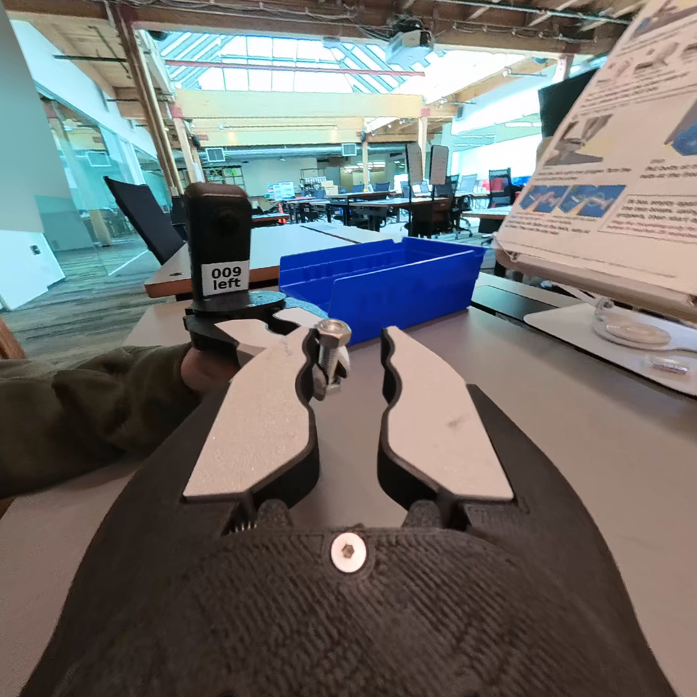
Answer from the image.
Measure the bolt @ <331, 352> to the blue bin @ <380, 290>, straight line. I need it in millimetres.
Answer: 267 millimeters
Guess how far the bolt @ <331, 352> is from the lens. I need it in millimetres.
Answer: 146 millimeters
Who is nearer to the camera, point <624, 102> or point <355, 448>?
Answer: point <355, 448>
How much distance separates the camera from the blue bin @ <380, 290>? I need it in millimetres.
Answer: 394 millimeters
which is nearer, point <34, 633> or point <691, 190>
Answer: point <34, 633>
